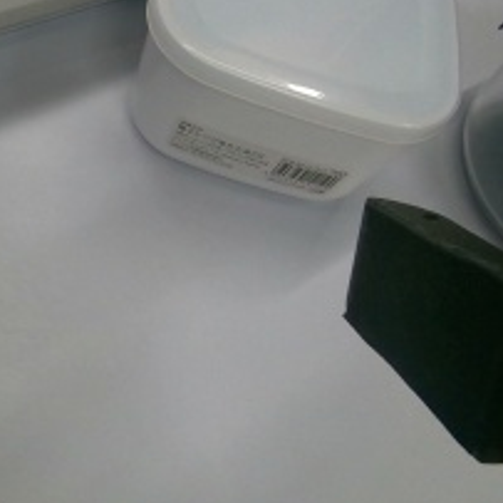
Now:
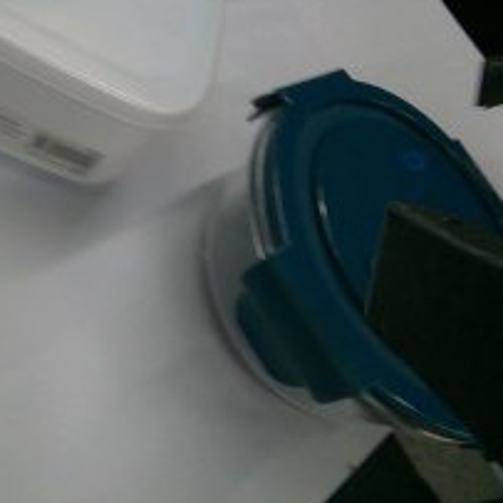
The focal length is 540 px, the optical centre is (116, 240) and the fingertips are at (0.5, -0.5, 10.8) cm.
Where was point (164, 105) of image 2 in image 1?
[412, 119]
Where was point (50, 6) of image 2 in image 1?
[291, 42]
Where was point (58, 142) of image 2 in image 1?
[301, 167]
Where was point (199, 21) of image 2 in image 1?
[433, 25]
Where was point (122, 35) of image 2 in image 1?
[361, 58]
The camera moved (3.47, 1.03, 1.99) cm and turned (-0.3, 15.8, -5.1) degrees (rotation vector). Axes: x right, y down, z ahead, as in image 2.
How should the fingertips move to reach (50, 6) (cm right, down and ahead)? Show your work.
In image 1: (291, 42)
Lens distortion: small
Corrected for the turn = (291, 42) rotated by (0.3, -15.8, 5.1) degrees = (153, 58)
Disparity in x = 153 - 50 = 103 px
Pixels from centre = 153 - 116 = 37 px
Depth = (focal length × move right - pixels from centre × move ahead) / disparity = (540 × 3.47 - 37 × 1.99) / 103 = (1873.8 - 73.63) / 103 = 1800.17 / 103 = 17.5 cm
Right of the camera = (x - centre x) × depth / focal length = (50 - 116) × 17.5 / 540 = -2.1 cm
Down from the camera = (y - centre y) × depth / focal length = (6 - 240) × 17.5 / 540 = -7.6 cm
Offset = (right, down, depth) - fingertips = (-2.1, -7.6, 17.5) - (0.5, -0.5, 10.8) = (-2.6, -7.1, 6.7) cm
Is that point where the fingertips would close? no
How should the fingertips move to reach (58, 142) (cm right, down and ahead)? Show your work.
In image 1: (301, 167)
Lens distortion: small
Corrected for the turn = (301, 167) rotated by (0.3, -15.8, 5.1) degrees = (151, 178)
Disparity in x = 151 - 58 = 93 px
Pixels from centre = 151 - 116 = 35 px
Depth = (focal length × move right - pixels from centre × move ahead) / disparity = (540 × 3.47 - 35 × 1.99) / 93 = (1873.8 - 69.65) / 93 = 1804.15 / 93 = 19.4 cm
Right of the camera = (x - centre x) × depth / focal length = (58 - 116) × 19.4 / 540 = -2.1 cm
Down from the camera = (y - centre y) × depth / focal length = (142 - 240) × 19.4 / 540 = -3.5 cm
Offset = (right, down, depth) - fingertips = (-2.1, -3.5, 19.4) - (0.5, -0.5, 10.8) = (-2.6, -3.0, 8.6) cm
Is that point where the fingertips would close? no
